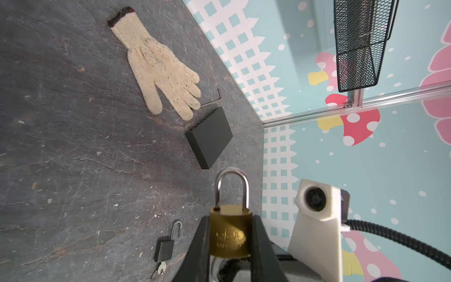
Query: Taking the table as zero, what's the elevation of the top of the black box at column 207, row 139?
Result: ~26mm.
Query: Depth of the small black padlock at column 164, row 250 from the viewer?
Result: ~279mm.
